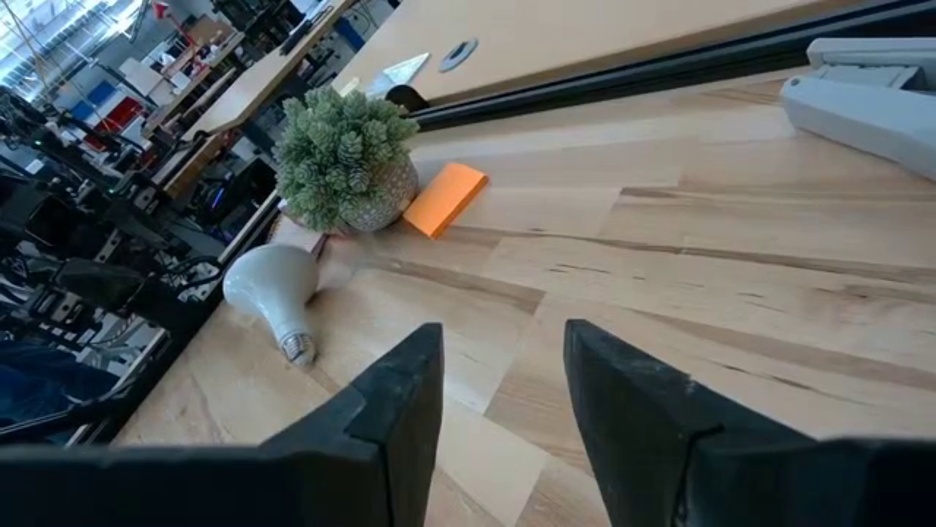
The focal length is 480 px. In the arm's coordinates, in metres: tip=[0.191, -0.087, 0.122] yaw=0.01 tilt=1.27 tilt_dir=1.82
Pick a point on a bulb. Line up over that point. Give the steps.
Bulb: pixel (271, 278)
Spot straight below the gripper: (705, 518)
Gap right in the picture ≈ -0.304 m
Gap up in the picture ≈ 0.265 m
Picture right, in the arm's axes = (cos(yaw), sin(yaw)) = (cos(0.01), sin(0.01)) = (1.000, 0.010)
Picture up, in the arm's axes = (-sin(yaw), cos(yaw)) = (-0.010, 1.000)
Move = gap right × picture right + gap up × picture up = -0.304 × (1.000, 0.010) + 0.265 × (-0.010, 1.000) = (-0.307, 0.262) m
Target = tip + move = (0.191, -0.087) + (-0.307, 0.262) = (-0.116, 0.175) m
Distance to move = √((-0.307)² + 0.262²) = 0.404 m
Lined up to begin with (within 0.02 m)? 0.404 ≥ 0.02, so no
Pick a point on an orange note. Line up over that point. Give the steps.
Orange note: pixel (454, 189)
Spot straight below the gripper: (705, 518)
Gap right in the picture ≈ -0.118 m
Gap up in the picture ≈ 0.313 m
Picture right, in the arm's axes = (cos(yaw), sin(yaw)) = (cos(0.01), sin(0.01)) = (1.000, 0.010)
Picture up, in the arm's axes = (-sin(yaw), cos(yaw)) = (-0.010, 1.000)
Move = gap right × picture right + gap up × picture up = -0.118 × (1.000, 0.010) + 0.313 × (-0.010, 1.000) = (-0.121, 0.312) m
Target = tip + move = (0.191, -0.087) + (-0.121, 0.312) = (0.070, 0.225) m
Distance to move = √((-0.121)² + 0.312²) = 0.335 m
Lined up to begin with (within 0.02 m)? 0.335 ≥ 0.02, so no
